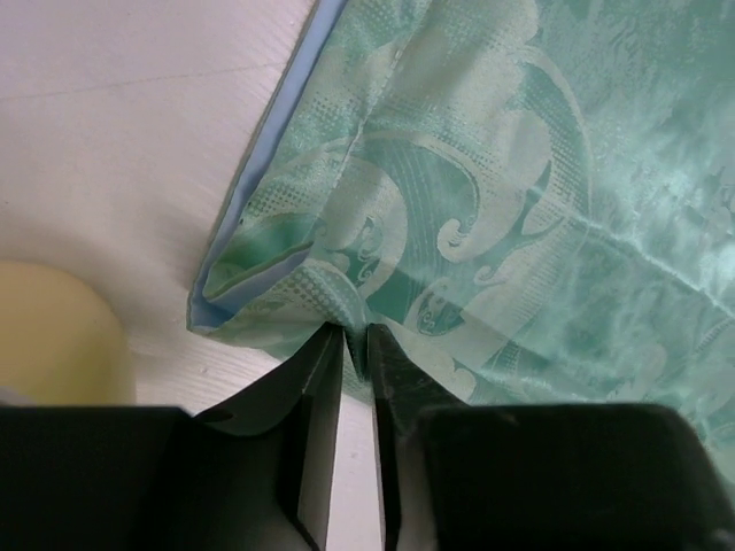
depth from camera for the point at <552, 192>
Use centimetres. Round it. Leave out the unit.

22

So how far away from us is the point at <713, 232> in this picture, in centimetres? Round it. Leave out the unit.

27

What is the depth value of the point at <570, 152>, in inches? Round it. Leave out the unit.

9

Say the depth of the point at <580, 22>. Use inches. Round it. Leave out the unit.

8

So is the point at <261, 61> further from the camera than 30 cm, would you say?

Nope.

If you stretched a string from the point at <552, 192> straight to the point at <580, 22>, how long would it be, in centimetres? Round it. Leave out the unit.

8

